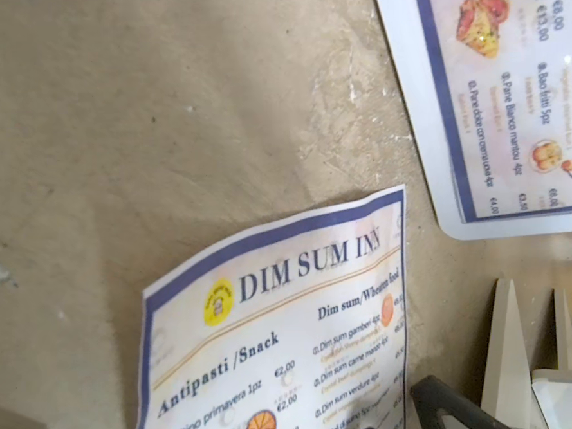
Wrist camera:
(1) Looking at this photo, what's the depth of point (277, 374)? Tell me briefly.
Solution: Roughly 5.7 in from the viewpoint.
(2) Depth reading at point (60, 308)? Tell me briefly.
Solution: Somewhere near 3.6 in.
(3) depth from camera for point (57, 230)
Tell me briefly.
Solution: About 3.6 in from the camera.
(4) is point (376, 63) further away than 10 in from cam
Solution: No
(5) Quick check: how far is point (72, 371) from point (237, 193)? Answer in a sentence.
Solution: It's about 2.4 in.
